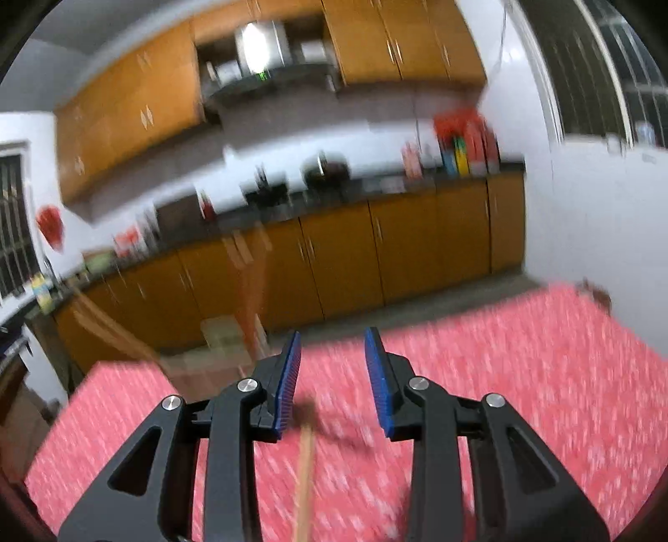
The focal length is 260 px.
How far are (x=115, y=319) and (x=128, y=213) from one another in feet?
3.110

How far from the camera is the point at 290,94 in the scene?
5.153 ft

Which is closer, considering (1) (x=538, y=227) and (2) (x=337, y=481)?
(2) (x=337, y=481)

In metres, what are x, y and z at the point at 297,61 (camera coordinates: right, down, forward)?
(-0.208, -1.220, 1.123)

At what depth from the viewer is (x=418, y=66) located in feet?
4.064

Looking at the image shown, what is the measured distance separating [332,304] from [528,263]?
148.9cm

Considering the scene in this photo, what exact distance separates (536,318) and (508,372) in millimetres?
162

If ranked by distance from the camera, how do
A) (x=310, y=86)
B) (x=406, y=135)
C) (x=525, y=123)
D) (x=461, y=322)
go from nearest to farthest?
(x=461, y=322) < (x=525, y=123) < (x=310, y=86) < (x=406, y=135)

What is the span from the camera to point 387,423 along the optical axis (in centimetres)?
6.8

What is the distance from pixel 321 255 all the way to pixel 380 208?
1.356ft

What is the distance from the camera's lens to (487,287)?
5.189 feet

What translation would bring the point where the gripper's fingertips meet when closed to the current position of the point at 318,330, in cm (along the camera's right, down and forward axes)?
(-9.9, 34.2, 148.0)

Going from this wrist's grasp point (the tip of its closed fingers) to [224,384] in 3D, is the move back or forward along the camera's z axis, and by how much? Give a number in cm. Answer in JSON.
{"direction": "forward", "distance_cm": 11.9}

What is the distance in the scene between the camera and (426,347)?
0.400 metres

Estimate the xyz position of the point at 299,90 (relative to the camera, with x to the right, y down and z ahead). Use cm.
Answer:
(-24.6, -131.8, 153.9)

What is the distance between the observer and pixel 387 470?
216 mm

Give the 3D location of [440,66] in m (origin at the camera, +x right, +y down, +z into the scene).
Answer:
(0.732, -1.405, 1.238)

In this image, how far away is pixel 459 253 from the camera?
149.1cm

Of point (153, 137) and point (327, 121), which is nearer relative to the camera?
point (153, 137)

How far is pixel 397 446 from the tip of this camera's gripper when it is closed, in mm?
218

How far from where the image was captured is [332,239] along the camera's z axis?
4.572 ft

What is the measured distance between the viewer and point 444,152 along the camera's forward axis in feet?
5.619

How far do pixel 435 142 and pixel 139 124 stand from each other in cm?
223.7

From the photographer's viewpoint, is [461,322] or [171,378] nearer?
[171,378]

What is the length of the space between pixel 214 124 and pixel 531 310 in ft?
6.406

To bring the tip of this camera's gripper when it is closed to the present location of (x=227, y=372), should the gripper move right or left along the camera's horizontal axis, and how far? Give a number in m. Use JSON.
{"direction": "left", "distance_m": 0.113}

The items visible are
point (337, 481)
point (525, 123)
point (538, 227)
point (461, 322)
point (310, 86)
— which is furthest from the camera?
point (310, 86)
